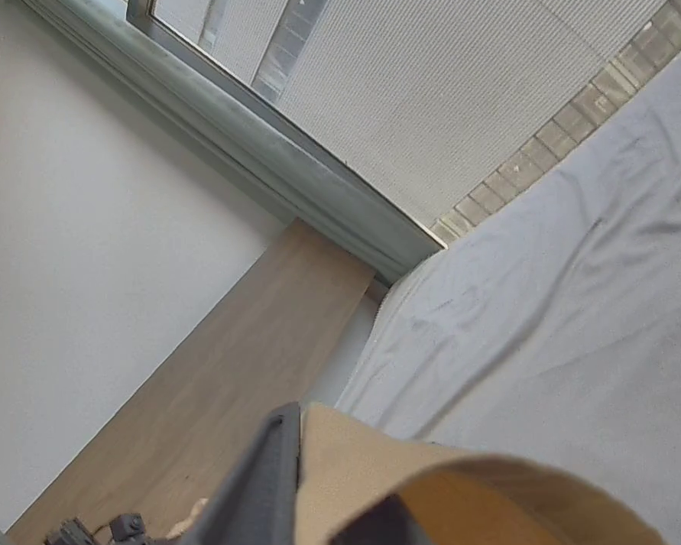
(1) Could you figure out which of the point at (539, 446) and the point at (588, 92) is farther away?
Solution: the point at (588, 92)
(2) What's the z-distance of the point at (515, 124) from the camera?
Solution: 44.6 inches
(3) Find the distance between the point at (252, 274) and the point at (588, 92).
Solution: 48.0 inches
